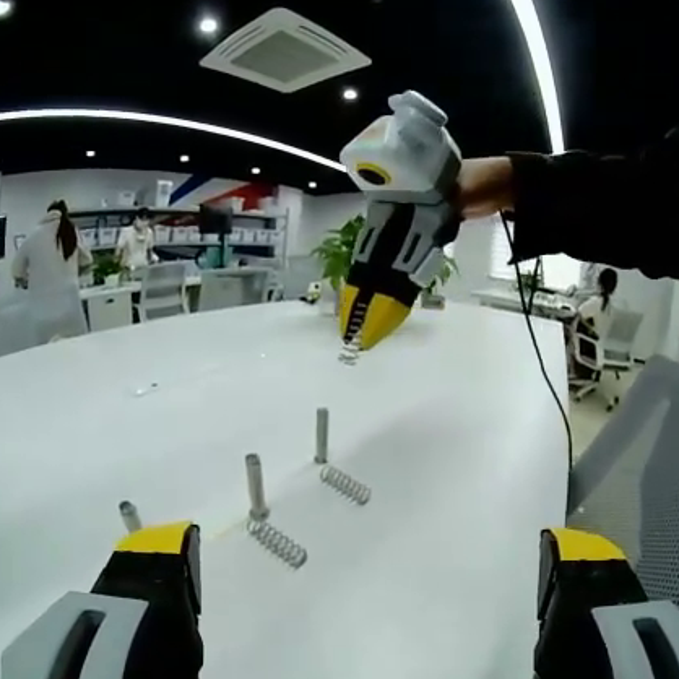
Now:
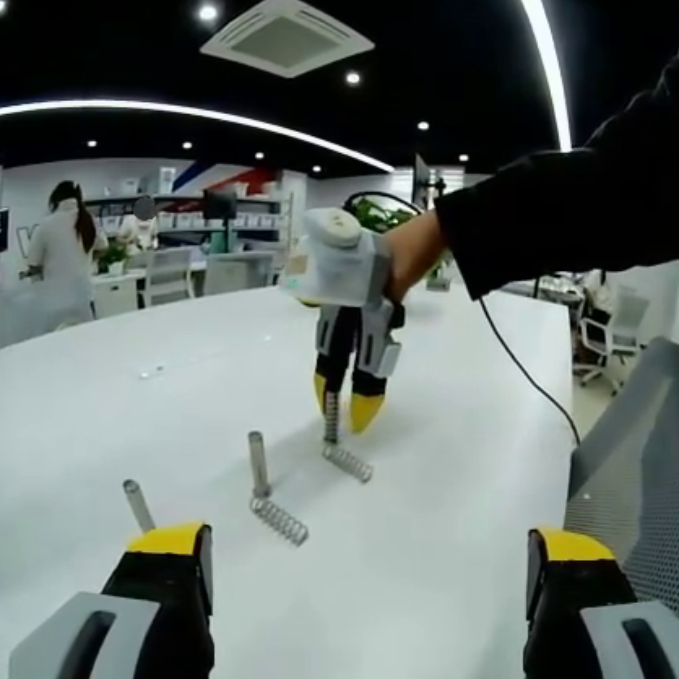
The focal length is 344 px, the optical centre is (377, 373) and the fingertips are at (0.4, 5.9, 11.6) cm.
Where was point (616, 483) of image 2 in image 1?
[615, 498]
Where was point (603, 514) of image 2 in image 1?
[602, 528]
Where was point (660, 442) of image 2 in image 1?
[659, 456]
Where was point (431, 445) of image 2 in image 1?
[428, 464]
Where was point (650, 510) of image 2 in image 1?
[649, 524]
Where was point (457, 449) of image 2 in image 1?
[454, 467]
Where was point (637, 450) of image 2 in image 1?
[637, 465]
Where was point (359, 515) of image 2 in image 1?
[357, 537]
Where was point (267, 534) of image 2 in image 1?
[265, 556]
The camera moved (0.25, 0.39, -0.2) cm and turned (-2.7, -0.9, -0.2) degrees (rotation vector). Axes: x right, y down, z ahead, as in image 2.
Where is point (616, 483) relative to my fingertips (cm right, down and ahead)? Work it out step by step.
Same point in image 1: (615, 498)
Lens distortion: too large to triangulate
Depth ≈ 24.6 cm
Right of the camera ≈ 21.8 cm
Down from the camera ≈ 10.0 cm
From the fingertips = (right, down, depth) − fingertips = (21.8, 10.0, 24.6) − (0.4, 5.9, 11.6) = (21.4, 4.1, 13.0) cm
Would closing now pinch that exact spot? no
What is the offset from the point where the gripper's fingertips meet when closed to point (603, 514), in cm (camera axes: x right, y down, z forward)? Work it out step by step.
Same point in image 1: (602, 528)
Lens distortion: too large to triangulate
Depth ≈ 23.1 cm
Right of the camera ≈ 19.5 cm
Down from the camera ≈ 12.1 cm
From the fingertips = (right, down, depth) − fingertips = (19.5, 12.1, 23.1) − (0.4, 5.9, 11.6) = (19.1, 6.2, 11.5) cm
Would closing now pinch that exact spot? no
